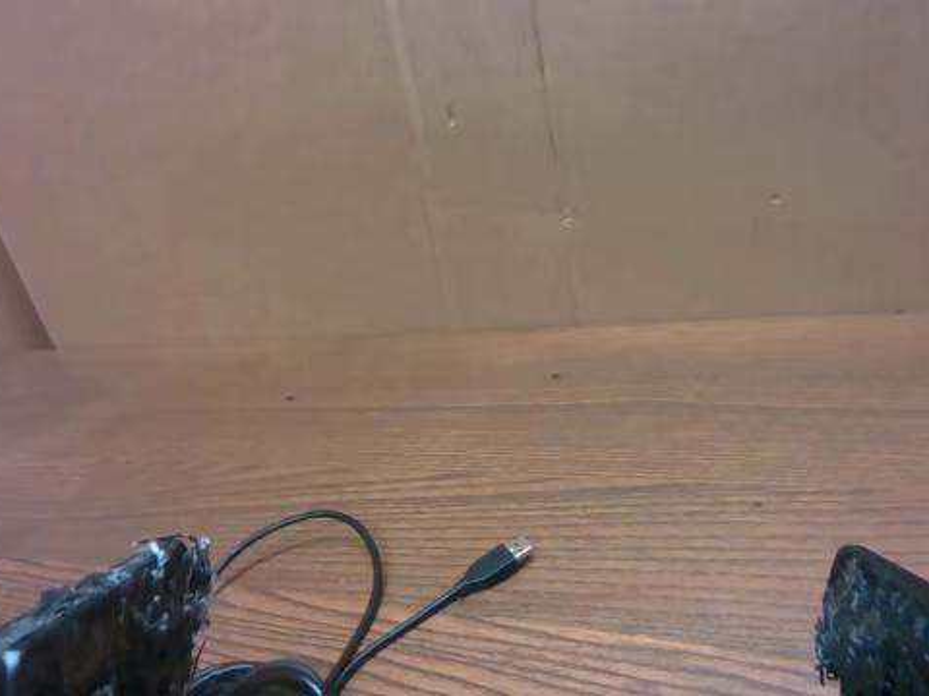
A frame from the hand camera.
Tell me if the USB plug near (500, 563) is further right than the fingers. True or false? false
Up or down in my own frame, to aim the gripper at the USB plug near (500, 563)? It's down.
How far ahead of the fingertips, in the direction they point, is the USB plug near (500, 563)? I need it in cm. 20 cm more.
